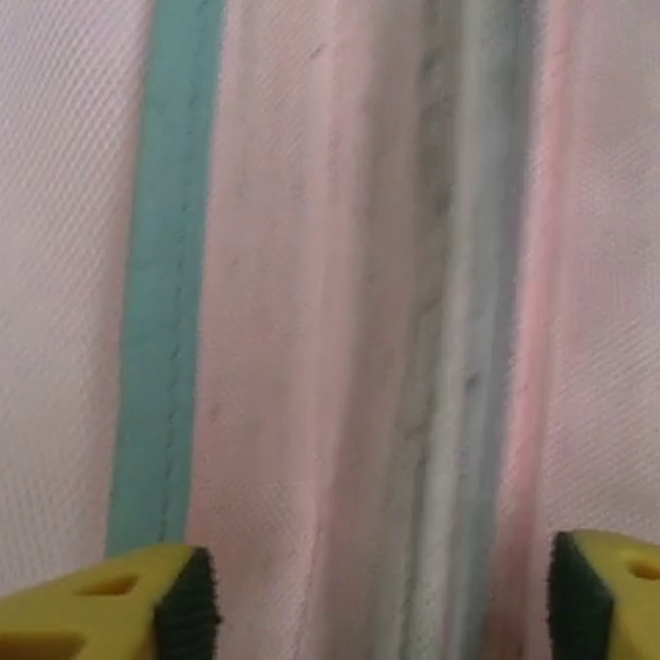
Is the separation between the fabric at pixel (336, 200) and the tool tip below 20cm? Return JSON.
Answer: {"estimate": true}
